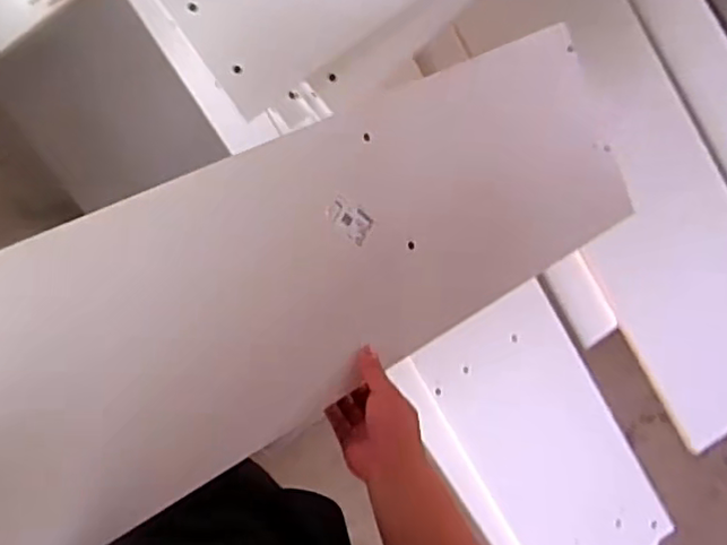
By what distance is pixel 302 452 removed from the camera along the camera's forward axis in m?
1.14

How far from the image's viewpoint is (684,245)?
57.28 inches

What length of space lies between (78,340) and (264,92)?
0.48 m

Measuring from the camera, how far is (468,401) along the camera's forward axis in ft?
4.02

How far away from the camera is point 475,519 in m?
1.23

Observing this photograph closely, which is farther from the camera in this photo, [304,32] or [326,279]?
[304,32]

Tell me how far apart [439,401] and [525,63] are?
0.55 metres

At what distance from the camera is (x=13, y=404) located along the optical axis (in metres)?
0.58

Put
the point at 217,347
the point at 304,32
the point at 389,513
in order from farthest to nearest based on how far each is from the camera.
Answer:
the point at 304,32 > the point at 217,347 > the point at 389,513

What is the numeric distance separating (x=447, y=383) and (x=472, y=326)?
0.344ft

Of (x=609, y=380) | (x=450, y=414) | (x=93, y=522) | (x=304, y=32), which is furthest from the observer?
(x=609, y=380)

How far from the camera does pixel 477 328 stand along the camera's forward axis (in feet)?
3.98

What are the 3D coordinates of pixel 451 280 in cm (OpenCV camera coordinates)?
(9.8, 1.1, 86.2)

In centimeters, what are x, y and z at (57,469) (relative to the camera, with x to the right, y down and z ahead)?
(-27.9, 18.1, 58.7)

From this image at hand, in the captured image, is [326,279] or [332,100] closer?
[326,279]

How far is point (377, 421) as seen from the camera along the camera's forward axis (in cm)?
70.6

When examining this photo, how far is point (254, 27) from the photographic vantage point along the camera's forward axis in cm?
92.0

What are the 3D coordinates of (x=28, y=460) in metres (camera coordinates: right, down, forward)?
(-0.301, 0.171, 0.576)

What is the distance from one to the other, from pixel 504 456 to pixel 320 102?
678 millimetres

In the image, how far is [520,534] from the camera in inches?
49.82

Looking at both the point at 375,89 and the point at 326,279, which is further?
the point at 375,89

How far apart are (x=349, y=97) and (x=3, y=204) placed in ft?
2.79

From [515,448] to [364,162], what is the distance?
2.201 ft
